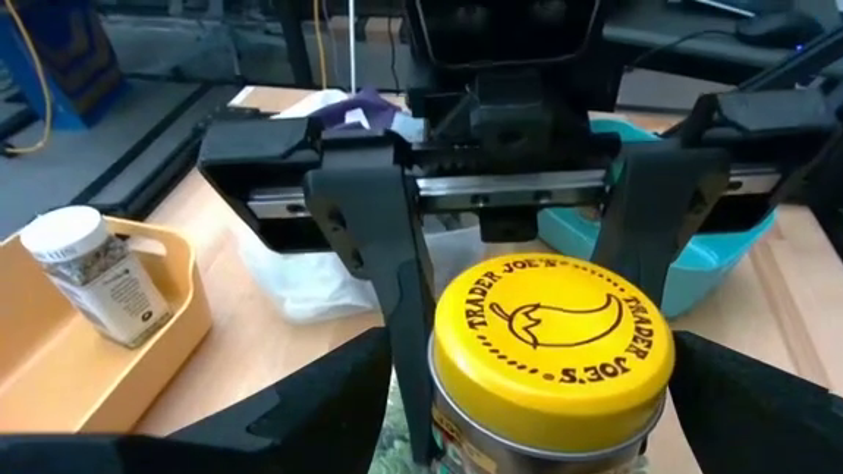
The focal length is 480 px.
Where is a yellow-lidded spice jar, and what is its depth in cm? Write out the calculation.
Position in the image: (551, 345)
Edges: (436, 391), (664, 391)
Size in pixels = 664 - 436 = 228 px
Actual size: about 4.2 cm
Distance from the camera = focal length * actual size / size in pixels = 480 * 4.2 / 228 = 8.8 cm
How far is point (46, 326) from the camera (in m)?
0.375
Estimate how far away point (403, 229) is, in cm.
12.8
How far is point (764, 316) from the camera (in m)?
0.418
